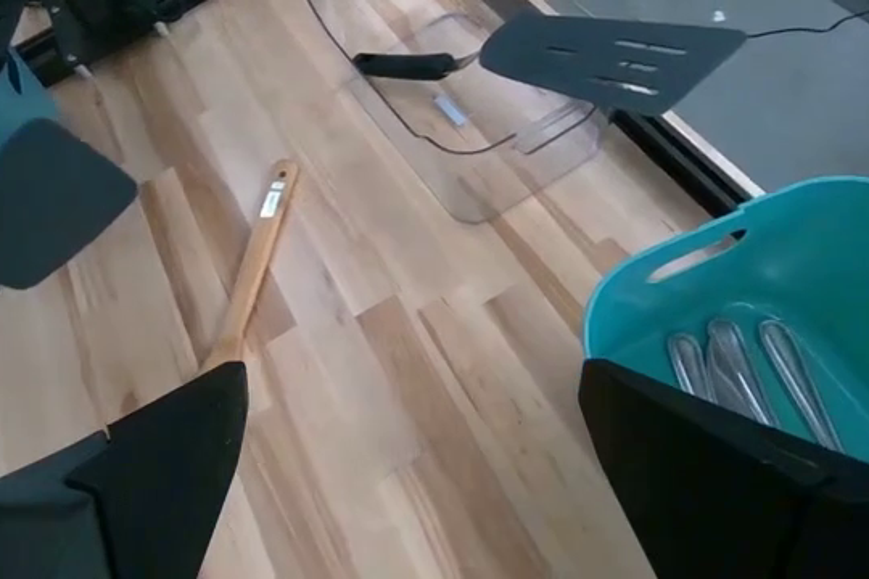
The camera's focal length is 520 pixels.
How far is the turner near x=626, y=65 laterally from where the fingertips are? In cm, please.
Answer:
right: 15.0 cm
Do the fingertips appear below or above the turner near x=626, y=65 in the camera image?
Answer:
below
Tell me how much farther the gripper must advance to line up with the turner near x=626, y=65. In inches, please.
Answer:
about 10.3 in
